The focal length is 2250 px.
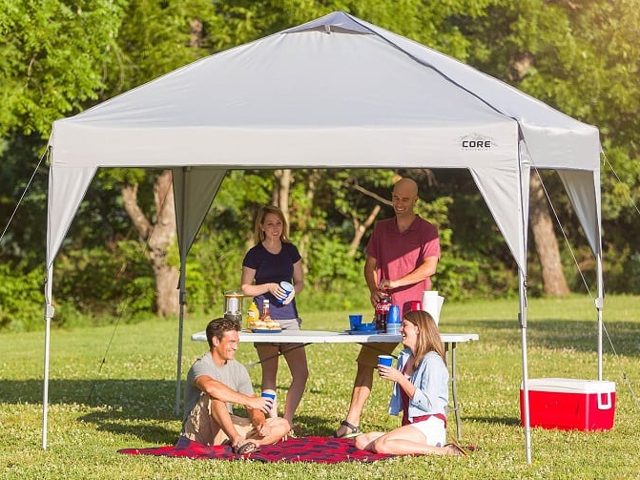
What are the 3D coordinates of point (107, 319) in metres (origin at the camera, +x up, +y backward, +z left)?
(-1.67, -47.65, 4.50)

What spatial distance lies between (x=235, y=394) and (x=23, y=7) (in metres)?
22.4

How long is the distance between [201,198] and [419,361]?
6069 mm

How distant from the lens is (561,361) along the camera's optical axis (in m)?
28.2

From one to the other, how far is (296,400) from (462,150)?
314 cm

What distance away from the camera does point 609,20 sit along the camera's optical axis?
53.8 metres

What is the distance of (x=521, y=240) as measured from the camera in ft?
49.5

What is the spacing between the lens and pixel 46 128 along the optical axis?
3841 centimetres

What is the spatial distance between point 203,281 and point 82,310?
9.34ft

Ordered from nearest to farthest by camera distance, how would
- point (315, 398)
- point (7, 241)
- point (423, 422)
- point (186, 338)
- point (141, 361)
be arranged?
point (423, 422) < point (315, 398) < point (141, 361) < point (186, 338) < point (7, 241)

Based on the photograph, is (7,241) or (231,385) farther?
(7,241)

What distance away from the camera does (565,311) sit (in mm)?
46017

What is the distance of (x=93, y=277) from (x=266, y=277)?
1266 inches

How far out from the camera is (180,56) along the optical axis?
41.6 metres

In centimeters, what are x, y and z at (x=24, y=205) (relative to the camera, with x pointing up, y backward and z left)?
(76, -4983, 654)

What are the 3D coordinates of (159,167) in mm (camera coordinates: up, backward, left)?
(512, -15901, 1131)

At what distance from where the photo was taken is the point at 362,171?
53208 millimetres

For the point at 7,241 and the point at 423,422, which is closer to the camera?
the point at 423,422

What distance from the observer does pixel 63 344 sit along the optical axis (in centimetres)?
3615

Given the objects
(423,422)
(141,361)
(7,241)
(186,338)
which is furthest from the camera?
(7,241)

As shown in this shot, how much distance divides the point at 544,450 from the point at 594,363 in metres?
11.9

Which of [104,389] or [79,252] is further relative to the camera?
[79,252]

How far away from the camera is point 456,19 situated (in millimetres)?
56489
